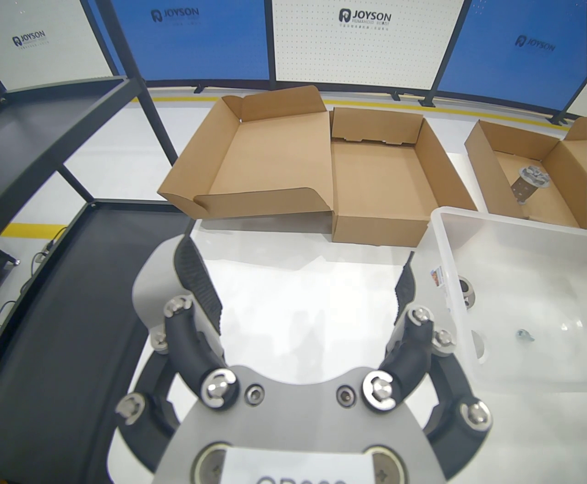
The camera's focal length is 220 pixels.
- Can you estimate how far the black rack at x=69, y=283 is from the surface at x=243, y=66?
- 199.4cm
- Camera-to-bin at x=440, y=221 range?
- 27.0cm
- Along the viewing direction, how far away is the black rack at x=69, y=283?
- 50.3cm
